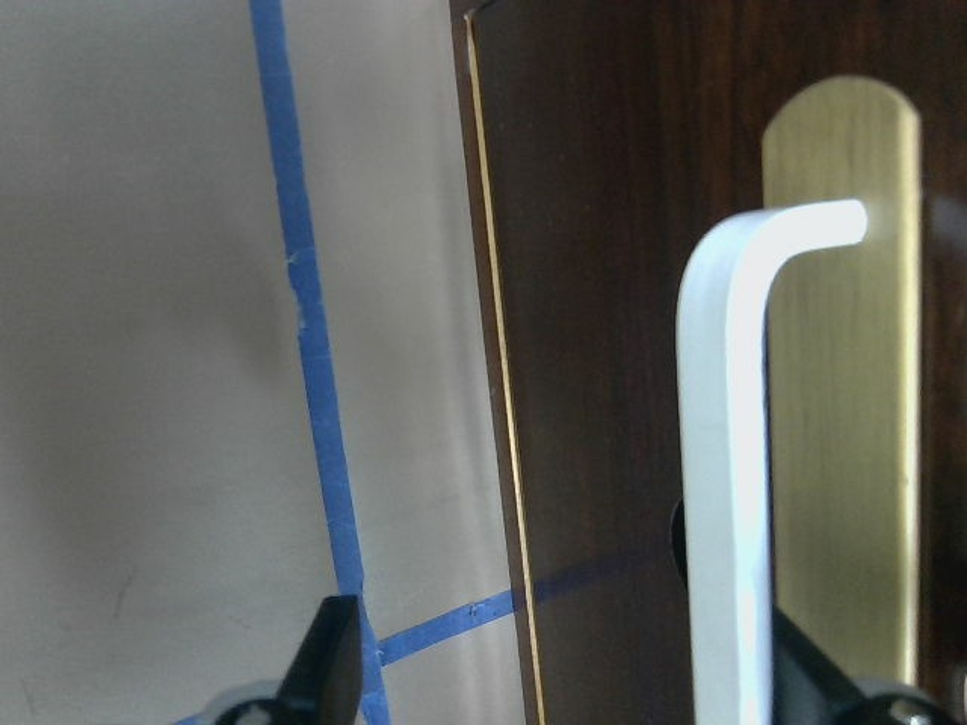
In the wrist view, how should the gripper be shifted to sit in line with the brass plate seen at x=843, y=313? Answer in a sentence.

The horizontal and vertical correction to target the brass plate seen at x=843, y=313 is 5.3 centimeters to the right and 7.0 centimeters up.

